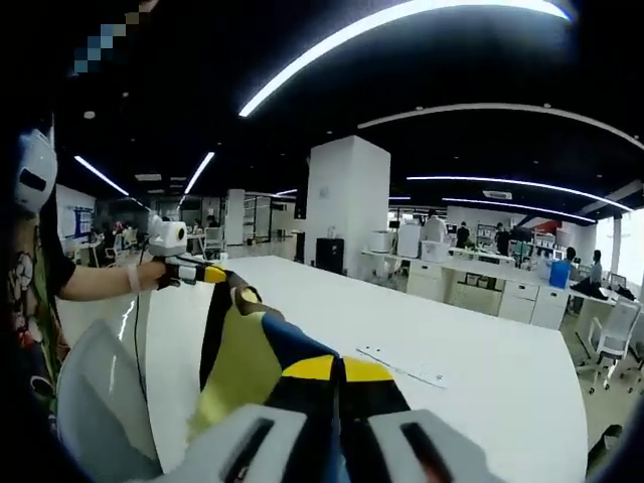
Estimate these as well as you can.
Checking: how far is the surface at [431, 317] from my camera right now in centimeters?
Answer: 80.3
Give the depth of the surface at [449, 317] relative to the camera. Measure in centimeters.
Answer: 79.4
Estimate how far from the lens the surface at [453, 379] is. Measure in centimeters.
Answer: 40.8
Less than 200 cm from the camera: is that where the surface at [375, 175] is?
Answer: Nope
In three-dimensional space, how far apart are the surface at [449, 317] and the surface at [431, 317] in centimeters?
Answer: 8.8
